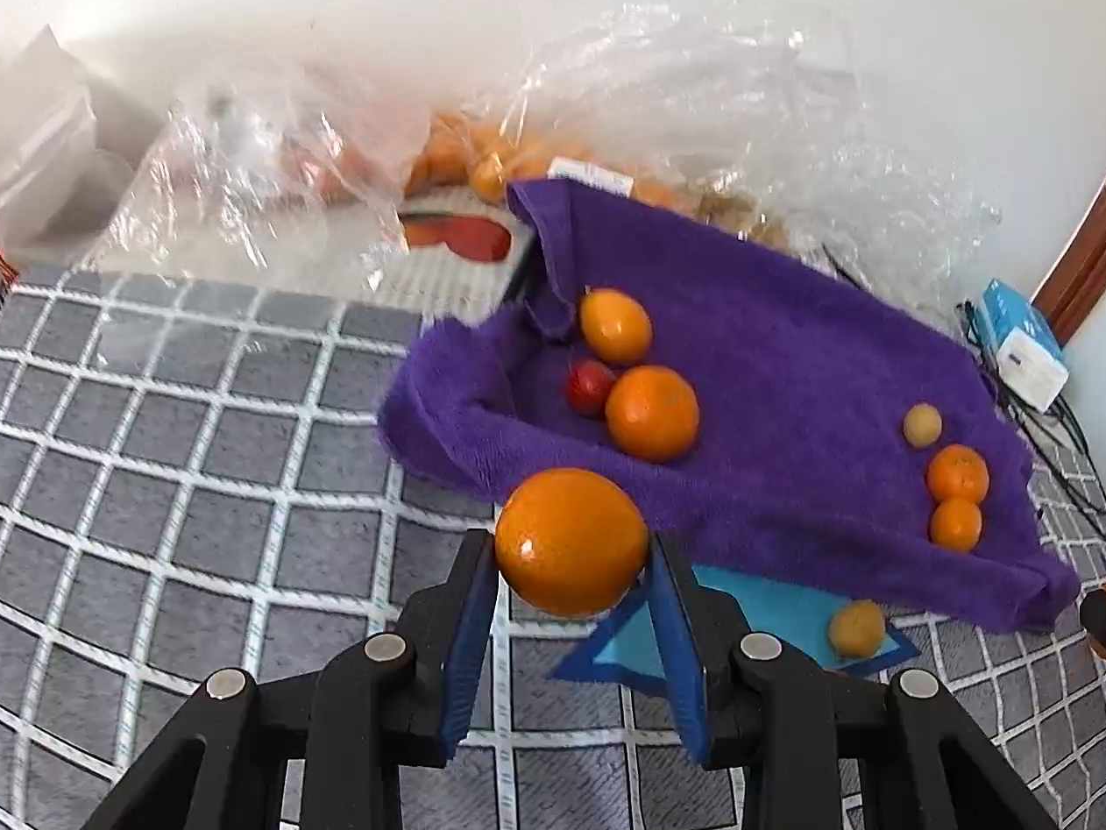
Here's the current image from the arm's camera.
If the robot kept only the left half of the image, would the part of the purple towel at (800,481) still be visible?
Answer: no
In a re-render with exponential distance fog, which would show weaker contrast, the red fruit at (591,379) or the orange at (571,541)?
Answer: the red fruit
